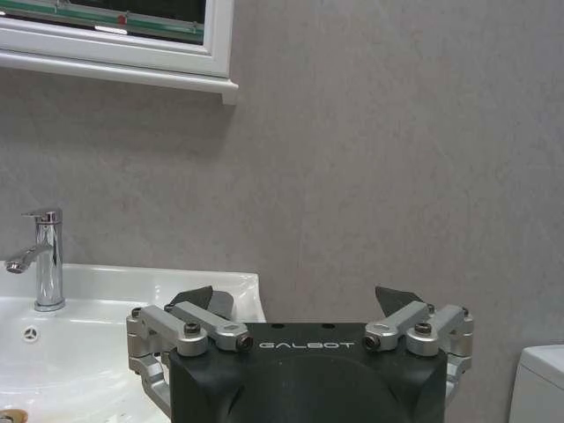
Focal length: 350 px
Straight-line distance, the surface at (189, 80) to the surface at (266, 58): 208 mm.
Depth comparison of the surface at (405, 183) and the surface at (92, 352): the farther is the surface at (405, 183).
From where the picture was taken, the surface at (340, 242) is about 806 mm away.
